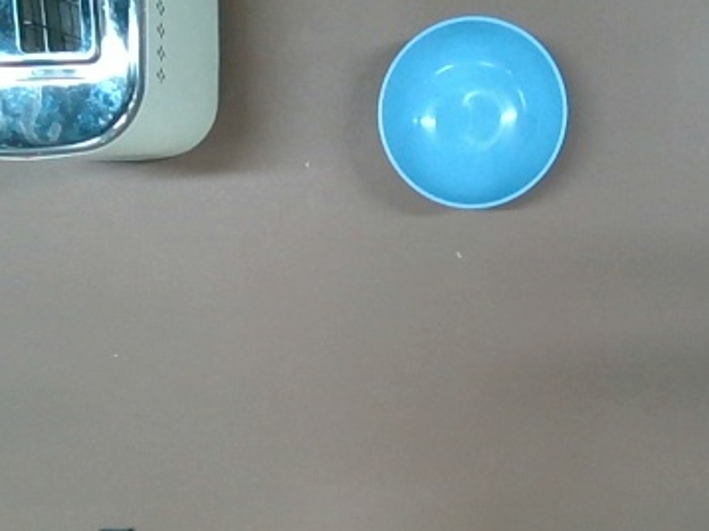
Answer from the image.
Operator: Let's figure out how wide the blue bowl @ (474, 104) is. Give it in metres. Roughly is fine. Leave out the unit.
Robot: 0.14
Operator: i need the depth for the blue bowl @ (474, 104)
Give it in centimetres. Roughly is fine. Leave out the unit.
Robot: 58
